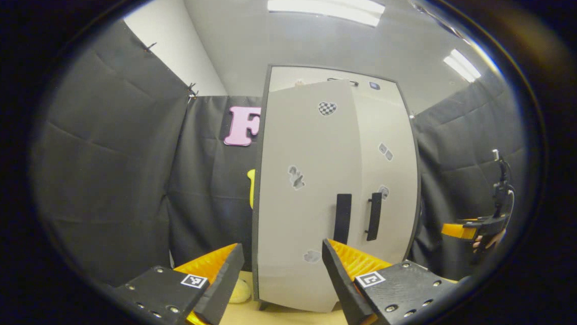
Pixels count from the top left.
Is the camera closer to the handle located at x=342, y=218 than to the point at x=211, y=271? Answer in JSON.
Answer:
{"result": false}
